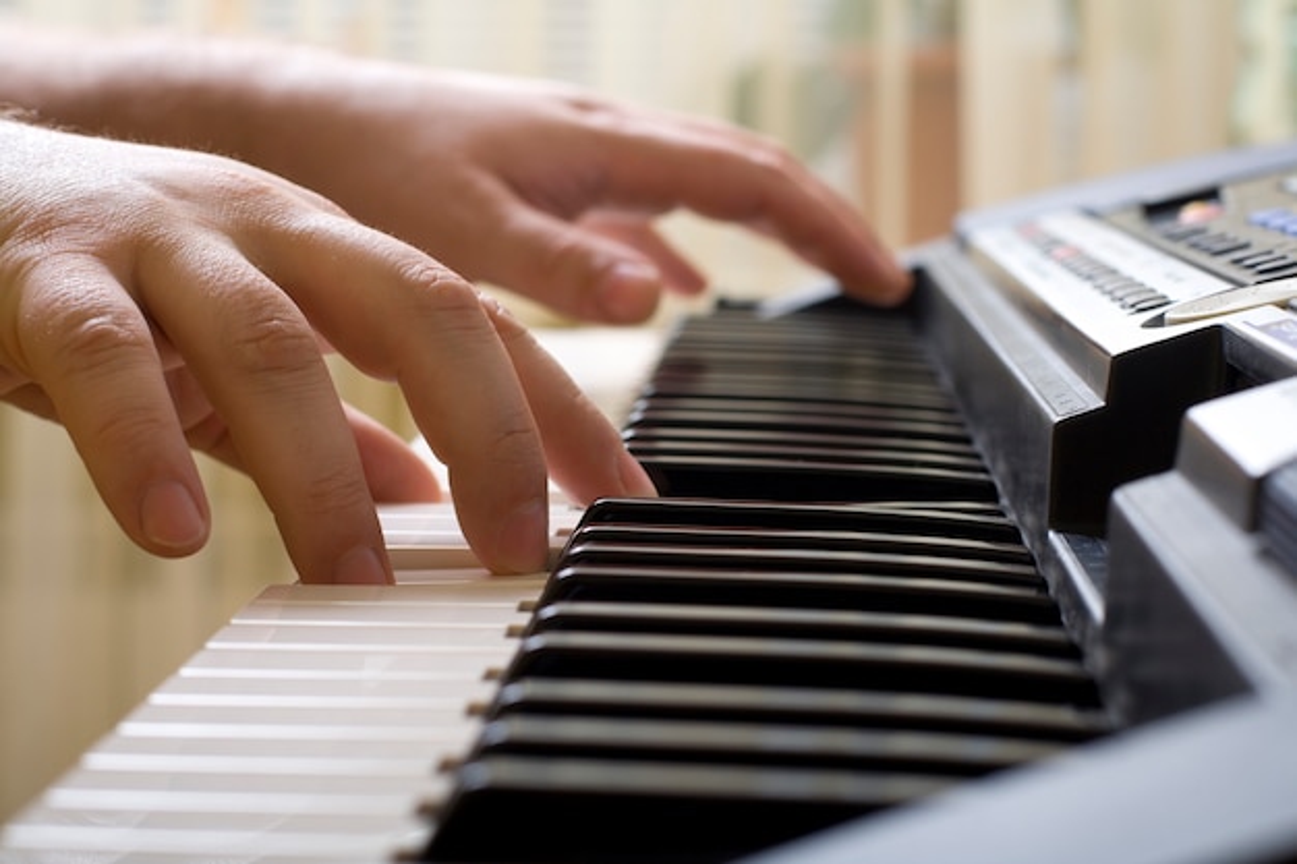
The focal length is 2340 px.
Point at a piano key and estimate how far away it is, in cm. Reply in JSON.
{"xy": [798, 709], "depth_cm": 32.5}
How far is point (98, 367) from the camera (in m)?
0.395
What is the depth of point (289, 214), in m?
0.429
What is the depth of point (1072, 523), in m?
0.399
